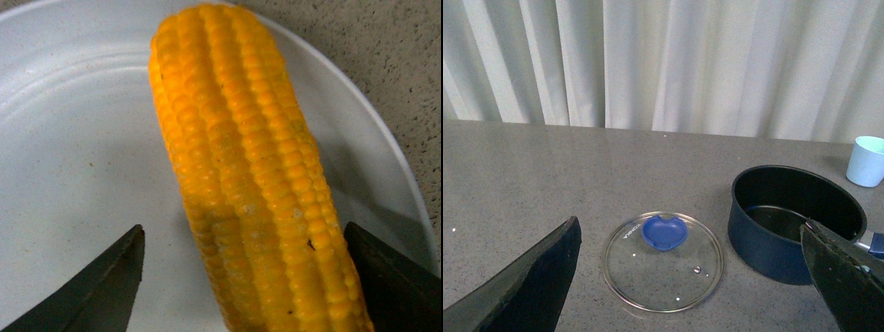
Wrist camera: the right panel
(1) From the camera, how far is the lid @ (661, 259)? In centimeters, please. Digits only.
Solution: 38.3
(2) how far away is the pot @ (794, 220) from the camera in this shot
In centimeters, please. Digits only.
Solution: 45.5
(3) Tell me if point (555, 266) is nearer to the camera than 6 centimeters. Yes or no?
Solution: no
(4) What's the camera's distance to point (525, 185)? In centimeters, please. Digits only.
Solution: 53.5
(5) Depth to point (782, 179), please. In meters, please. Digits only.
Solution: 0.451
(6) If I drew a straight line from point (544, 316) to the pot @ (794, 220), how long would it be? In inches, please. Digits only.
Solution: 18.0
